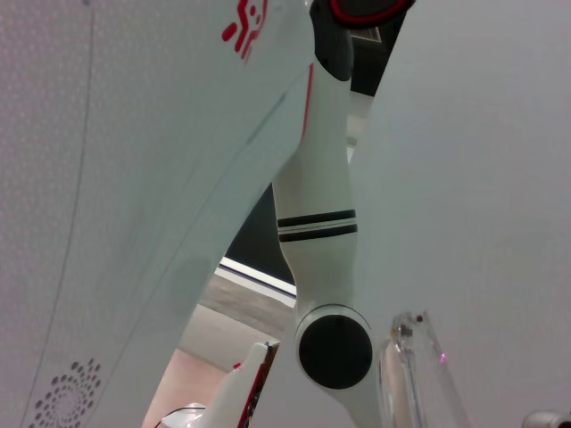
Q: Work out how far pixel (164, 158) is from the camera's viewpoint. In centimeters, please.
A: 22 cm
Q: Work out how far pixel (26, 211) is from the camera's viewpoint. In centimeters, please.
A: 17 cm
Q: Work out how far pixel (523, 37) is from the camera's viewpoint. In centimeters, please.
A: 75 cm
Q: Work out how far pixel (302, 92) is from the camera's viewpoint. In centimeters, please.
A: 35 cm
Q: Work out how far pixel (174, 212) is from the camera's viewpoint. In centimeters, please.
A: 25 cm
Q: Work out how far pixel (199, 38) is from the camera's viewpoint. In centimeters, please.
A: 20 cm
